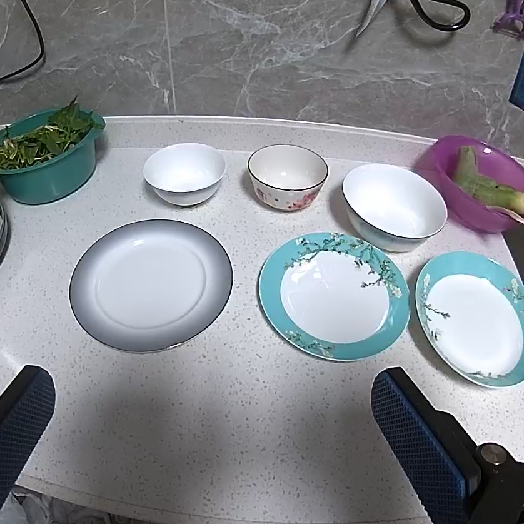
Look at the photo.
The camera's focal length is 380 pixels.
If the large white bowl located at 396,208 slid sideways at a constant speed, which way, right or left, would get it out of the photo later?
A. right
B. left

B

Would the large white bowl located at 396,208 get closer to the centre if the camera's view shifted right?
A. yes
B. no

A

